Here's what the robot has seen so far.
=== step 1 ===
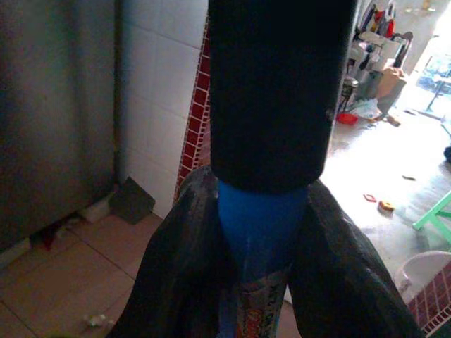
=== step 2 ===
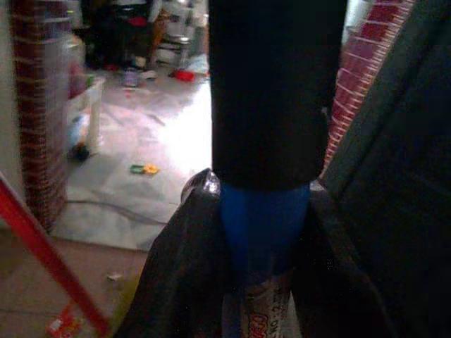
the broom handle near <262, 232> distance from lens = 0.063 meters
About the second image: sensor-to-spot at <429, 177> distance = 0.858 meters
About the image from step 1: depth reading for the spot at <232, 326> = 0.083 meters
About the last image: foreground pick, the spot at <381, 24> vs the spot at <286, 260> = the spot at <286, 260>
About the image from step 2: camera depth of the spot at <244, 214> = 0.062 meters
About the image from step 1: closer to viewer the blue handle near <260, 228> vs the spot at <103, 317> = the blue handle near <260, 228>
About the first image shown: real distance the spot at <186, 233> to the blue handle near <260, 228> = 0.016 meters
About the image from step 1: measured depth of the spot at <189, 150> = 1.032 meters
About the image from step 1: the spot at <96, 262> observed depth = 1.005 meters
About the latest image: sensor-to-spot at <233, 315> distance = 0.082 meters
